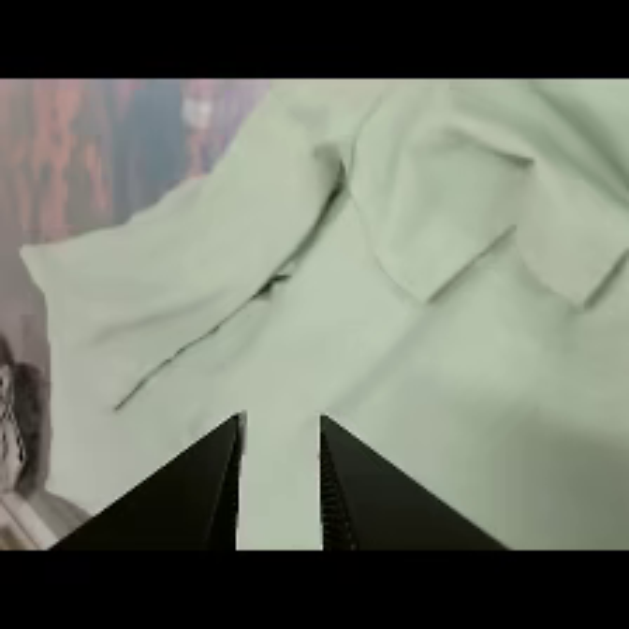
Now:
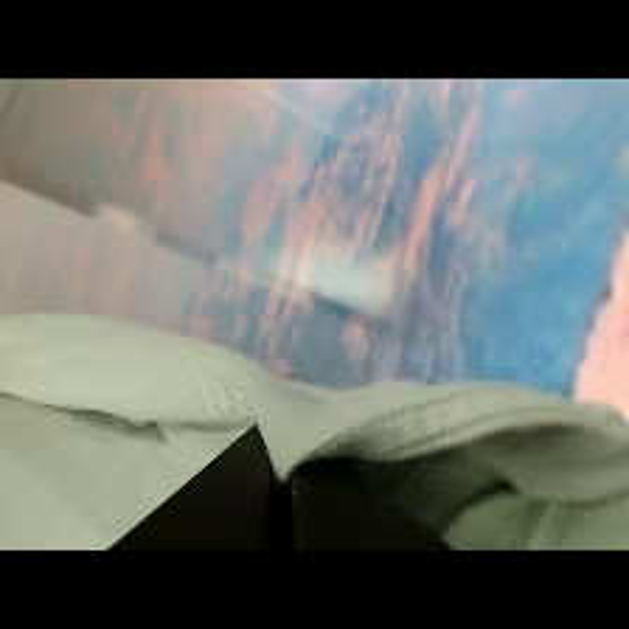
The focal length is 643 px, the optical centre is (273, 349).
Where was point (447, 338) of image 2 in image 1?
out of view
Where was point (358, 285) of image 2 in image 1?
out of view
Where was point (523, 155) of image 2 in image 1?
out of view
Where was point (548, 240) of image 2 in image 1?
out of view
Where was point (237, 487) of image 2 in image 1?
on the gripper
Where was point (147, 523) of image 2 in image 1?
on the gripper
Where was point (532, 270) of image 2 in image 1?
out of view
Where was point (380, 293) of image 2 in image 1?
out of view
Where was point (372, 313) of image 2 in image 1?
out of view
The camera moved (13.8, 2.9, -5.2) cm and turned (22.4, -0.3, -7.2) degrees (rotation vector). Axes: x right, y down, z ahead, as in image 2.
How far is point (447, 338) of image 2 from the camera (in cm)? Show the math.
Match in image 1: out of view, so can't triangulate
Depth by eye ≈ 29.8 cm
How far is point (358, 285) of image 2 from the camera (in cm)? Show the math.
Match in image 1: out of view, so can't triangulate
Depth by eye ≈ 35.2 cm
